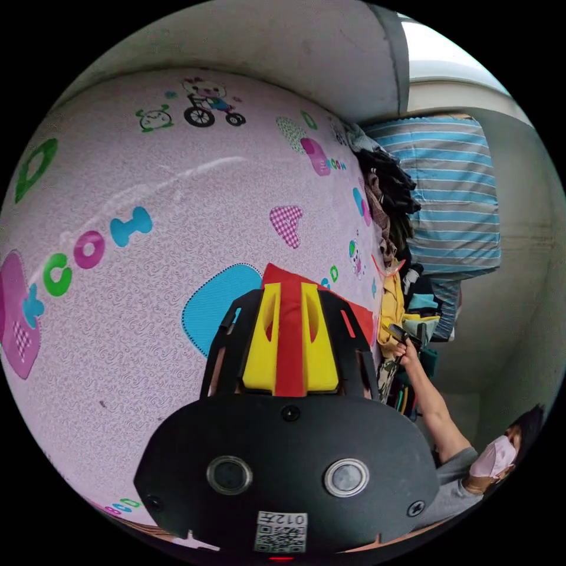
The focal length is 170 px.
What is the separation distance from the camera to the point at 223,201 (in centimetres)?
19.1

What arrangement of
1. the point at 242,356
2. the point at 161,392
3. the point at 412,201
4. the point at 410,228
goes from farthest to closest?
the point at 410,228, the point at 412,201, the point at 161,392, the point at 242,356

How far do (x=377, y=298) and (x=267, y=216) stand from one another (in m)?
0.655

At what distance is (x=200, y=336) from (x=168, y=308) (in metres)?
0.049

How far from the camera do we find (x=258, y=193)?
0.756 ft

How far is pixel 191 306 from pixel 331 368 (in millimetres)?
158

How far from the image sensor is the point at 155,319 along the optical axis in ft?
0.448

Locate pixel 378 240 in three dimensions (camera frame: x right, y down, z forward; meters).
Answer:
(0.441, -0.223, 0.701)

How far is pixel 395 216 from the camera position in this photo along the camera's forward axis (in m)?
0.665

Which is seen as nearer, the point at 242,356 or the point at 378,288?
the point at 242,356

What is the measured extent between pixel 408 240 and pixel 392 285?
0.450 meters

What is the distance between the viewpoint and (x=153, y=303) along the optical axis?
13.6 centimetres

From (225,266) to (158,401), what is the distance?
18.0cm

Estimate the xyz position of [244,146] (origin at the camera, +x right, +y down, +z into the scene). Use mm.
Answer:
(-66, -231, 209)

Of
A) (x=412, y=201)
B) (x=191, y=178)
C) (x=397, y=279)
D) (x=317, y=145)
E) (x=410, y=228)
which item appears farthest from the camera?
(x=397, y=279)

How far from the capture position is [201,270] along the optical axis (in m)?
0.174

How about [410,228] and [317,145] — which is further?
[410,228]

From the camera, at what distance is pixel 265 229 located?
239mm

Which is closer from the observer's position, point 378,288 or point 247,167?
point 247,167

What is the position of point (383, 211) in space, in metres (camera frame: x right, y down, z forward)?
(0.460, -0.358, 0.652)

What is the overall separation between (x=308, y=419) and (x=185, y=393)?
7.06 inches

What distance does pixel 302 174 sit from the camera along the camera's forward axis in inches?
12.23

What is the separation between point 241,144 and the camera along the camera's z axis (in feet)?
0.668
